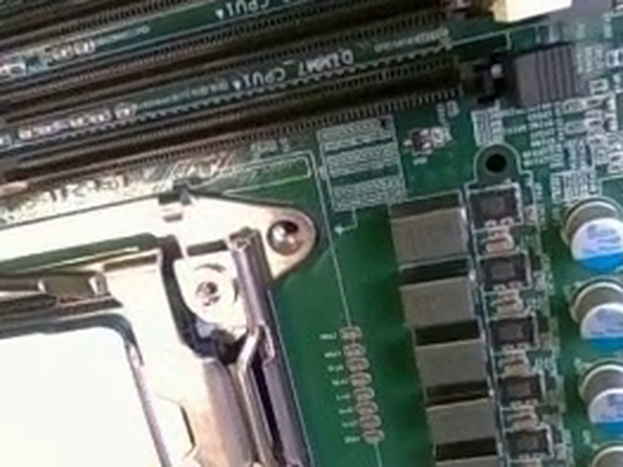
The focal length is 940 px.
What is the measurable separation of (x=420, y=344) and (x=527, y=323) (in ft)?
0.054

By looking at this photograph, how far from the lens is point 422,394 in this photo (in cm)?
15.2

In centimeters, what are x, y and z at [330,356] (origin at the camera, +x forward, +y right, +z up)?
(15.3, 0.3, -2.0)

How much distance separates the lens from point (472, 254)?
0.143 m

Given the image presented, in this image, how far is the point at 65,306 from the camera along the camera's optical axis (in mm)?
149

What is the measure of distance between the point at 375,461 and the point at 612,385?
41 mm

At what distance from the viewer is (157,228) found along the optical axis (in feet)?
0.480

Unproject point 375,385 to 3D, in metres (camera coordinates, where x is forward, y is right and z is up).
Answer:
(0.153, 0.010, -0.025)

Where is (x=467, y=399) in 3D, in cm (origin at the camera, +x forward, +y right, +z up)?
(14.6, 2.4, -2.6)

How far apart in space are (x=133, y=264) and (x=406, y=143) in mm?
45

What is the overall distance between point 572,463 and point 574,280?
0.106 feet

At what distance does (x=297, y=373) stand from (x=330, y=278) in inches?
0.71

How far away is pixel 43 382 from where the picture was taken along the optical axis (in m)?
0.152

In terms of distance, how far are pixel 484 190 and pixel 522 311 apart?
2.0 cm

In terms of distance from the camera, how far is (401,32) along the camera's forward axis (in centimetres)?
13.4

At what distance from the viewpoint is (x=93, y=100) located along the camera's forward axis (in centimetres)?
14.2

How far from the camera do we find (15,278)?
0.151 metres

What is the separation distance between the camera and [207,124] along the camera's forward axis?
0.461 feet
